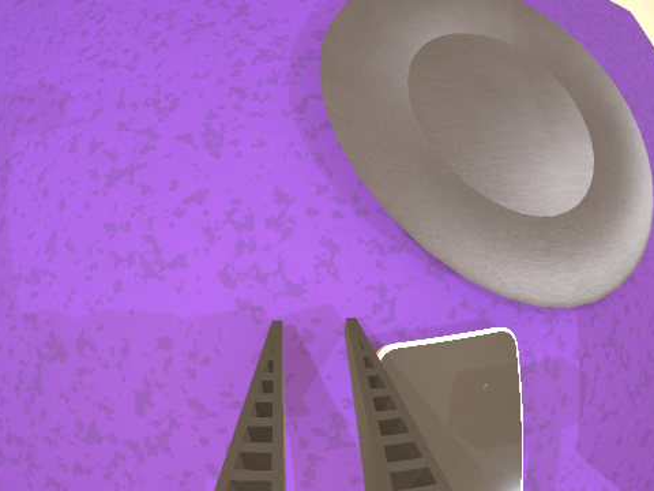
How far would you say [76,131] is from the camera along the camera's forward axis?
0.168 meters

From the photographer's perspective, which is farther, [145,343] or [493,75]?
[493,75]

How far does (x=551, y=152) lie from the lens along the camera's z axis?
0.188 meters

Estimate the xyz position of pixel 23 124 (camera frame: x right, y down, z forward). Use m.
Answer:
(-0.195, -0.079, 0.167)

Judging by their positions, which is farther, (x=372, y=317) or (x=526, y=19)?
(x=526, y=19)

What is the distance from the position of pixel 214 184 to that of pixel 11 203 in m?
0.129

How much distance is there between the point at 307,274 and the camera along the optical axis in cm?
15.8

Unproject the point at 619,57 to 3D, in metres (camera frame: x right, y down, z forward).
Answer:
(0.294, -0.183, 0.243)

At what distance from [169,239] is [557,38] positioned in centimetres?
30.4

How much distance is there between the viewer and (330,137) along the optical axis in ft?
0.586

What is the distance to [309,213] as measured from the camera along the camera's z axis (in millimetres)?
166

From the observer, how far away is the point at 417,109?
18.4 cm

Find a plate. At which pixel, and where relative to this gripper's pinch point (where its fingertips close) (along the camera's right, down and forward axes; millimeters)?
(492, 143), offset (99, -90, 37)

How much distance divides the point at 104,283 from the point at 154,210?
0.043 m

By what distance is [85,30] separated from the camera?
19.2 centimetres

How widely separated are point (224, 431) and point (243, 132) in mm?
143

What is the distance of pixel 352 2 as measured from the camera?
0.188m

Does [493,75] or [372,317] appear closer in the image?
[372,317]
